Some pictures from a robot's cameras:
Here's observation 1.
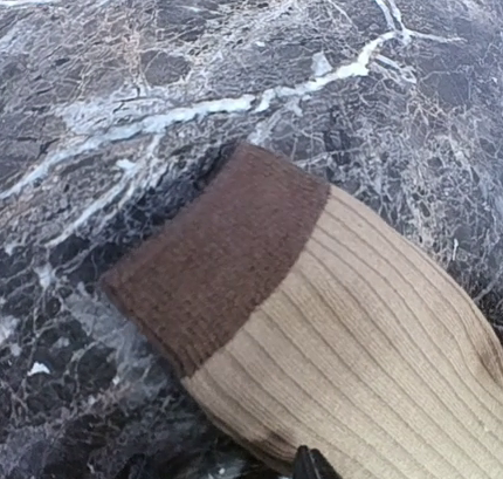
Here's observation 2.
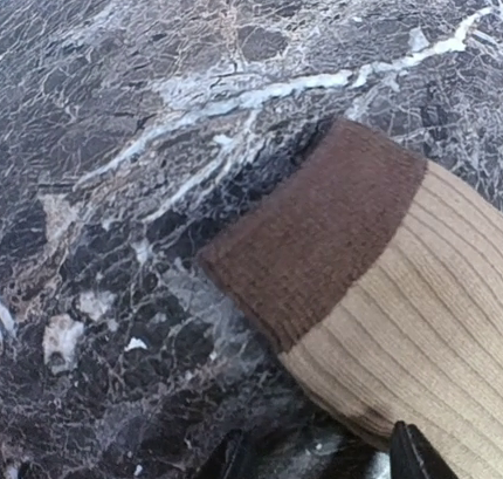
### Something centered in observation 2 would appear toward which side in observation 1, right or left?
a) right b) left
b

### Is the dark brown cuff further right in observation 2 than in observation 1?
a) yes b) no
a

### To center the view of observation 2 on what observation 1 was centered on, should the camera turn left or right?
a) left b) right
b

